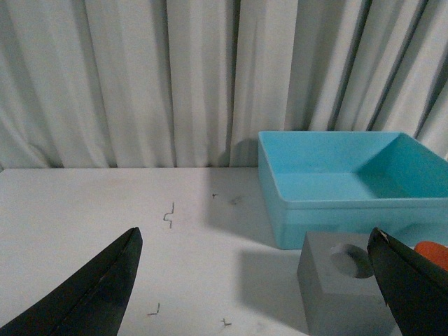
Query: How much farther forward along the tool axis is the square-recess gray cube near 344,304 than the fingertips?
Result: 102 millimeters
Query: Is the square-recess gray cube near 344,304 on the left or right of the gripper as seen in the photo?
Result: Right
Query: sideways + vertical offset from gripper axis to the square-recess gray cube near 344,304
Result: Right: 116 millimeters and down: 192 millimeters
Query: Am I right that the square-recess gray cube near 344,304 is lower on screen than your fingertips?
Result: Yes
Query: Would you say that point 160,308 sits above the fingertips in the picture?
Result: No
